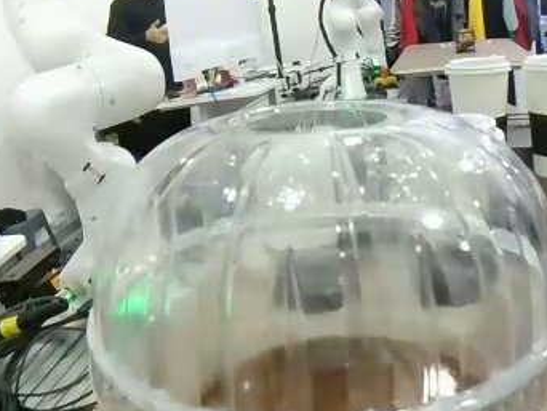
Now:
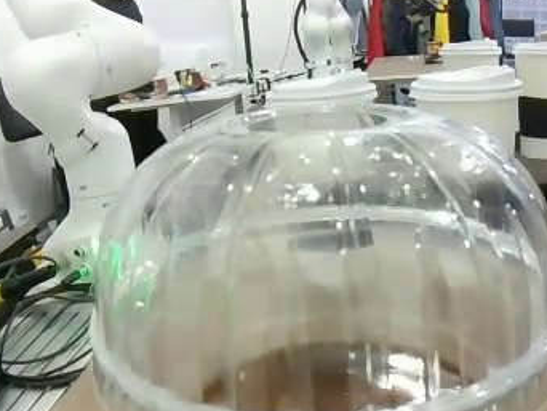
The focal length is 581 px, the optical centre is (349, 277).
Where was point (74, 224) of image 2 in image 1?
[87, 253]
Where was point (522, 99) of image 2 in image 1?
[533, 117]
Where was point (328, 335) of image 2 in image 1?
moved
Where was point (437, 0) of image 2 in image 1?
out of view
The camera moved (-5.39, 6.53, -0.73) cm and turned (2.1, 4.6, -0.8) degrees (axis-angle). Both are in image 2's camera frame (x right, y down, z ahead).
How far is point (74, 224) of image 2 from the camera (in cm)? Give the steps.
Match in image 1: (87, 253)
Lens distortion: too large to triangulate
Estimated depth ≈ 80.1 cm
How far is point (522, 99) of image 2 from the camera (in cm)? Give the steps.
Match in image 1: (533, 117)
Lens distortion: too large to triangulate
Estimated depth ≈ 77.2 cm
